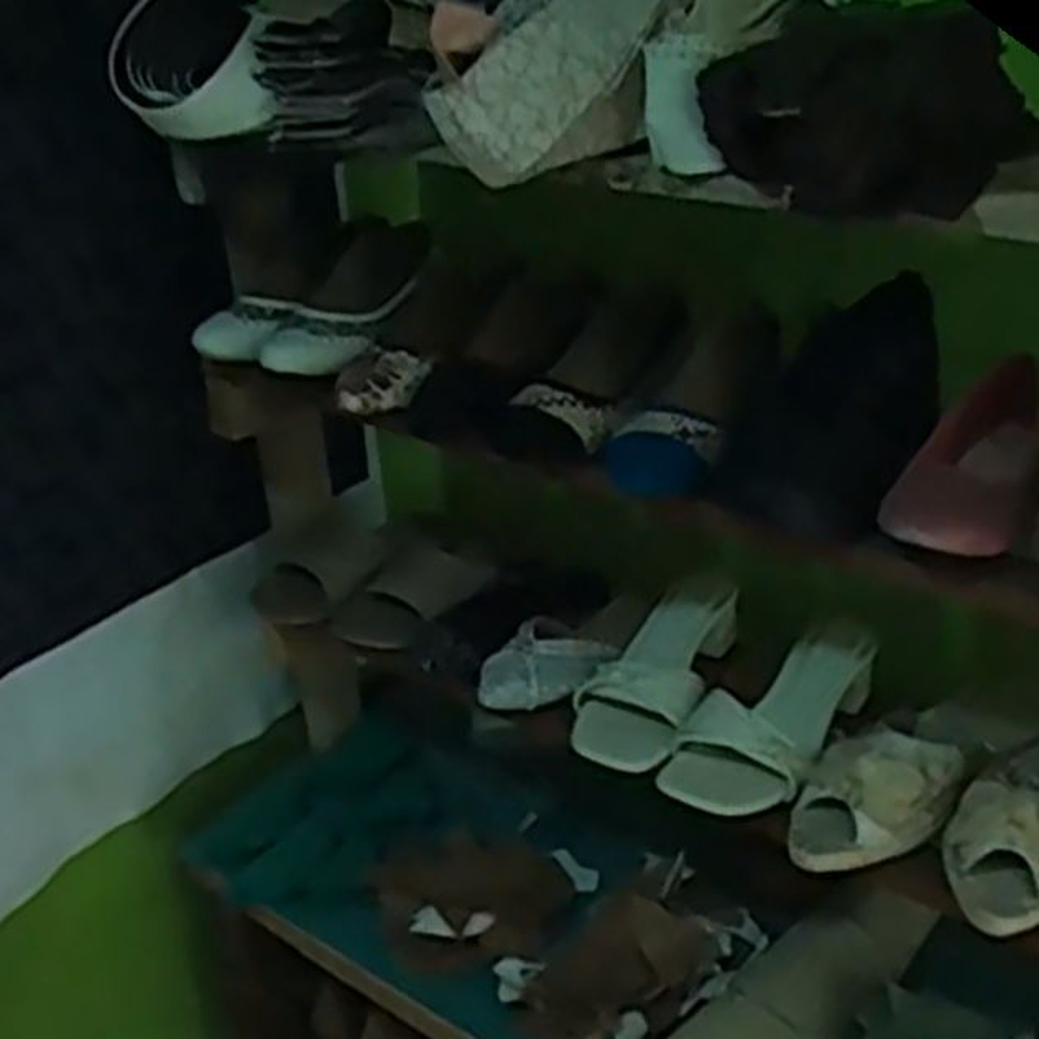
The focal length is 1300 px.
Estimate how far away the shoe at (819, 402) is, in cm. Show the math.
Opposite edges: (919, 274), (774, 528)
Actual size parallel to the image plane ≈ 19.6 cm
Size in pixels = √((919 − 774)² + (528 − 274)²) = 292 px
Distance from the camera = focal length × actual size / size in pixels = 1300 × 19.6 / 292 = 87.3 cm
